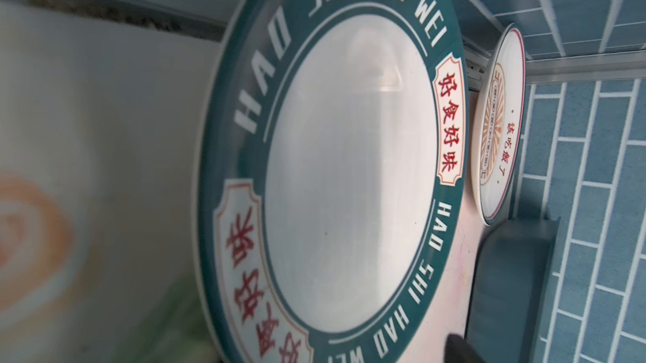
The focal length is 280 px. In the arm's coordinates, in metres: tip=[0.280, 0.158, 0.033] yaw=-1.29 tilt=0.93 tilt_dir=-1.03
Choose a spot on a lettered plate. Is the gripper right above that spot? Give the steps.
Lettered plate: at (331, 148)
Where the gripper would land: (307, 325)
Offset right in the picture ≈ 0.022 m
Offset up in the picture ≈ 0.057 m
Picture right, in the arm's axes = (cos(yaw), sin(yaw)) = (cos(-1.29), sin(-1.29)) = (0.277, -0.961)
Picture up, in the arm's axes = (-sin(yaw), cos(yaw)) = (0.961, 0.277)
Move = offset right × picture right + offset up × picture up = 0.022 × (0.277, -0.961) + 0.057 × (0.961, 0.277) = (0.061, -0.005) m
Target = tip + move = (0.280, 0.158) + (0.061, -0.005) = (0.341, 0.153) m
Distance to move = √(0.061² + (-0.005)²) = 0.061 m
Lined up (within 0.02 m)? 0.061 ≥ 0.02, so no
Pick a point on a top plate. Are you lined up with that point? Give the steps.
Top plate: at (500, 101)
Where the gripper would land: (307, 325)
Offset right in the picture ≈ 0.298 m
Offset up in the picture ≈ 0.076 m
Picture right, in the arm's axes = (cos(yaw), sin(yaw)) = (cos(-1.29), sin(-1.29)) = (0.277, -0.961)
Picture up, in the arm's axes = (-sin(yaw), cos(yaw)) = (0.961, 0.277)
Move = offset right × picture right + offset up × picture up = 0.298 × (0.277, -0.961) + 0.076 × (0.961, 0.277) = (0.156, -0.265) m
Target = tip + move = (0.280, 0.158) + (0.156, -0.265) = (0.436, -0.107) m
Distance to move = √(0.156² + (-0.265)²) = 0.308 m
Lined up (within 0.02 m)? 0.308 ≥ 0.02, so no
